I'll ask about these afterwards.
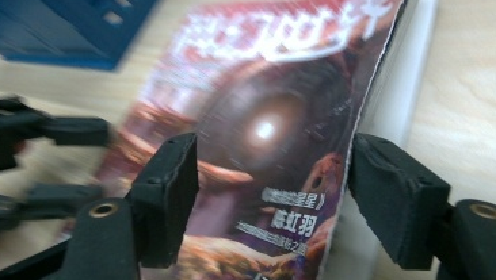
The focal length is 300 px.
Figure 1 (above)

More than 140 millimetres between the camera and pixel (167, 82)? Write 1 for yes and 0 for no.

1

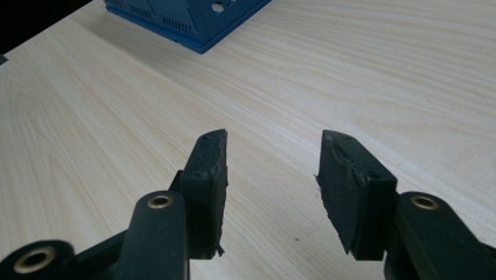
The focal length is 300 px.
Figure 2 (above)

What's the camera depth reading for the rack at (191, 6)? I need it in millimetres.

approx. 266 millimetres

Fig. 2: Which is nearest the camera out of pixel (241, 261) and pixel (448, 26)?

pixel (241, 261)

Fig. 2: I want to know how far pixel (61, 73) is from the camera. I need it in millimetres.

approx. 350 millimetres

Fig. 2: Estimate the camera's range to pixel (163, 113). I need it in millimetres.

approx. 255 millimetres

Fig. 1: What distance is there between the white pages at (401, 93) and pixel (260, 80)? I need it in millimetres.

approx. 83 millimetres

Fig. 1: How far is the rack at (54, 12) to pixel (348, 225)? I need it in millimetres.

approx. 256 millimetres

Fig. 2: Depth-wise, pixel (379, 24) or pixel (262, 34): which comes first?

pixel (379, 24)

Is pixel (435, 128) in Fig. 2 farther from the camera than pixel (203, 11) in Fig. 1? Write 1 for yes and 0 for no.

0

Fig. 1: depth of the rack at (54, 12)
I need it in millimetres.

approx. 225 millimetres

